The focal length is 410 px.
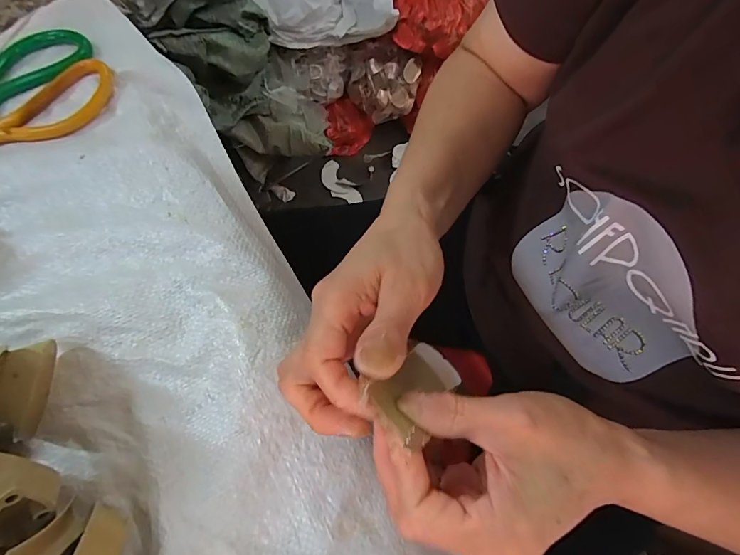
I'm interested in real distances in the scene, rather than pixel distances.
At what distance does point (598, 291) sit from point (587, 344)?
0.040 metres

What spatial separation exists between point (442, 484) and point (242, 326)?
0.152 m

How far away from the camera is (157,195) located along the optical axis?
310 mm

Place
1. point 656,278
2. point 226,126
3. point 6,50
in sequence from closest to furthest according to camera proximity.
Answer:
1. point 656,278
2. point 6,50
3. point 226,126

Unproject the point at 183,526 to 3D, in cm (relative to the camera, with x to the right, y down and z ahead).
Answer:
(-10.1, 13.6, 22.4)

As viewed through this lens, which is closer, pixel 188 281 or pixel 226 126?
pixel 188 281

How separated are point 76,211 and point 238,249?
12.2cm

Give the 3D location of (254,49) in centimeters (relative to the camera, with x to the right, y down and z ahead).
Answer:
(-22.7, -44.7, 80.7)

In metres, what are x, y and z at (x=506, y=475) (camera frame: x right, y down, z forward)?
(0.056, 0.082, 0.170)

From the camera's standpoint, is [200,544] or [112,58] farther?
[112,58]

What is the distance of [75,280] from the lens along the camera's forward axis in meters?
0.283

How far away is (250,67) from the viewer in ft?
2.614

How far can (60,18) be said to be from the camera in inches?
13.77

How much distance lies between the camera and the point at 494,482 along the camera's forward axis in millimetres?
169

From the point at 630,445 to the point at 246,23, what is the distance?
87.9 cm

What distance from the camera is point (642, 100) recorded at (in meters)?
0.196

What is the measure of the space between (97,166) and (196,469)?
0.233 metres

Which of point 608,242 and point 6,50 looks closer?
point 608,242

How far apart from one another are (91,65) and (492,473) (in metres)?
0.416

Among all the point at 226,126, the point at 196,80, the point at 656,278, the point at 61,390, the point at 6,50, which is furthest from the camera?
the point at 226,126

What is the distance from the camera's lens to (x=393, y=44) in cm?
100.8

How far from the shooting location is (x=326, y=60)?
1011mm

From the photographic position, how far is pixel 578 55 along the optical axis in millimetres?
243
